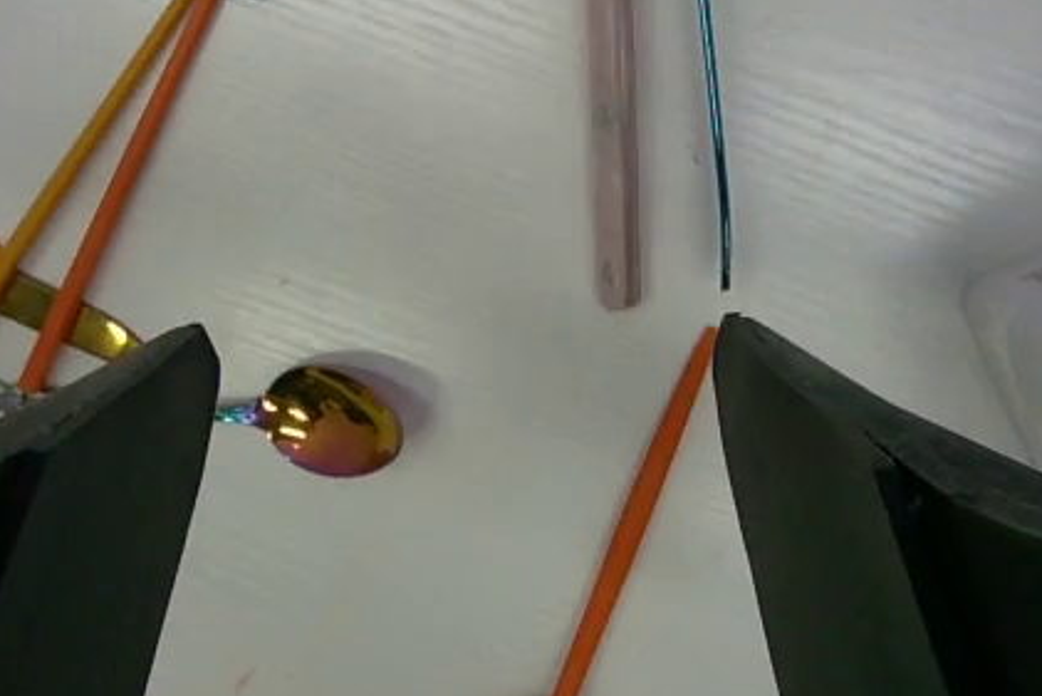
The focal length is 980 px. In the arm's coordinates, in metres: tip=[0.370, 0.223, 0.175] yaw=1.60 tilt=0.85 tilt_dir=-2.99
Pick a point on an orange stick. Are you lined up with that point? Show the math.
Orange stick: pixel (105, 221)
Spot straight below the gripper: (550, 261)
Offset right in the image: about -0.140 m
Offset up in the image: about 0.013 m
Image right, in the arm's axes = (cos(yaw), sin(yaw)) = (cos(1.60), sin(1.60)) = (-0.029, 1.000)
Image up, in the arm's axes = (-sin(yaw), cos(yaw)) = (-1.000, -0.029)
Move = offset right * image right + offset up * image up = -0.140 * (-0.029, 1.000) + 0.013 * (-1.000, -0.029) = (-0.009, -0.140) m
Target = tip + move = (0.370, 0.223) + (-0.009, -0.140) = (0.361, 0.083) m
Length of the move = sqrt((-0.009)^2 + (-0.140)^2) = 0.140 m
Lined up (within 0.02 m)? 0.140 >= 0.02, so no
